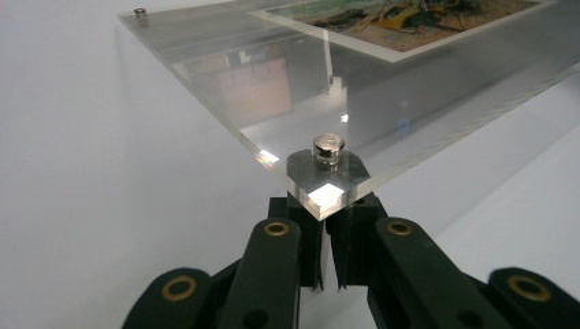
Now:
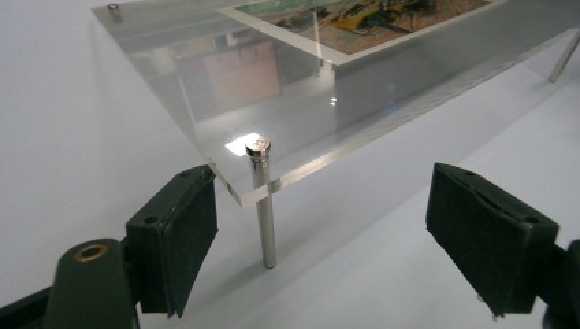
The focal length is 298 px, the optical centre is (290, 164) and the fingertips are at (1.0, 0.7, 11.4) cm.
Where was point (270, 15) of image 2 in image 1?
[304, 17]
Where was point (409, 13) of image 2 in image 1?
[454, 13]
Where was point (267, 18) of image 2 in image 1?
[302, 19]
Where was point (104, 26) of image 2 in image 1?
[133, 31]
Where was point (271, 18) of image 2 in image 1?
[306, 19]
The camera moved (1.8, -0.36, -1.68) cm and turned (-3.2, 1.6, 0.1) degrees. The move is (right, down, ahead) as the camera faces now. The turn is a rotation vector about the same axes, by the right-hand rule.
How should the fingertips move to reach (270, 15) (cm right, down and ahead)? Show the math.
Match in image 1: (304, 17)
Lens distortion: small
Without the rotation = (304, 17) rotated by (3.2, -1.6, -0.1) degrees = (296, -4)
Parallax in x = 296 - 270 = 26 px
Pixels from centre = 296 - 290 = 6 px
Depth = (focal length × move right - pixels from centre × move ahead) / parallax = (298 × 1.8 - 6 × (-1.68)) / 26 = (536.4 - (-10.08)) / 26 = 546.48 / 26 = 21.0 cm
Right of the camera = (x - centre x) × depth / focal length = (270 - 290) × 21.0 / 298 = -1.4 cm
Down from the camera = (y - centre y) × depth / focal length = (15 - 164) × 21.0 / 298 = -10.5 cm
Offset = (right, down, depth) - fingertips = (-1.4, -10.5, 21.0) - (1.0, 0.7, 11.4) = (-2.4, -11.2, 9.6) cm
Between the fingers? no
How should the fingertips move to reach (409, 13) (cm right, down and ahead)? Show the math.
Match in image 1: (454, 13)
Lens distortion: small
Without the rotation = (454, 13) rotated by (3.2, -1.6, -0.1) degrees = (448, -6)
Parallax in x = 448 - 409 = 39 px
Pixels from centre = 448 - 290 = 158 px
Depth = (focal length × move right - pixels from centre × move ahead) / parallax = (298 × 1.8 - 158 × (-1.68)) / 39 = (536.4 - (-265.44)) / 39 = 801.84 / 39 = 20.6 cm
Right of the camera ≈ 8.3 cm
Down from the camera ≈ -10.6 cm
Offset = (right, down, depth) - fingertips = (8.3, -10.6, 20.6) - (1.0, 0.7, 11.4) = (7.3, -11.3, 9.2) cm
Between the fingers? no
